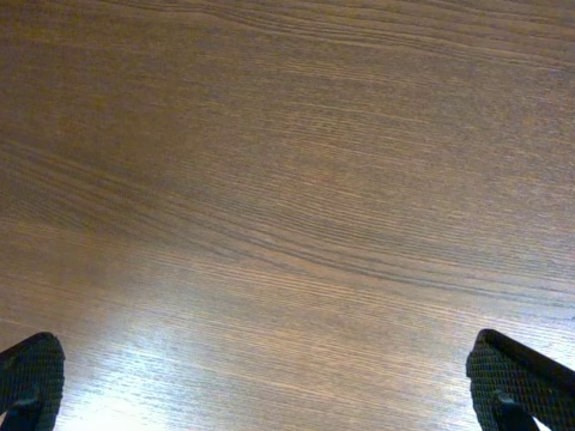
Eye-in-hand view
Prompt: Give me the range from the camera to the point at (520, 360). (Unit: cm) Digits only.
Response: 7.3

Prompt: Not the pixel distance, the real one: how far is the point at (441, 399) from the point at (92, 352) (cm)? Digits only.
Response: 29.5

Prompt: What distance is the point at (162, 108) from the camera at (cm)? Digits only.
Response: 29.4

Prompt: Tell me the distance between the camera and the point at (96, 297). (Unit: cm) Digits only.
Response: 32.8

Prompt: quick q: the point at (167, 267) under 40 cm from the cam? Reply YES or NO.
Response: YES.

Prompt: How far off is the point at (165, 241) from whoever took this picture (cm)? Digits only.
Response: 31.2

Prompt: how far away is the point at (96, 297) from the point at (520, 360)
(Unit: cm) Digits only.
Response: 33.2

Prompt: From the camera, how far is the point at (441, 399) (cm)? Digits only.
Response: 30.6

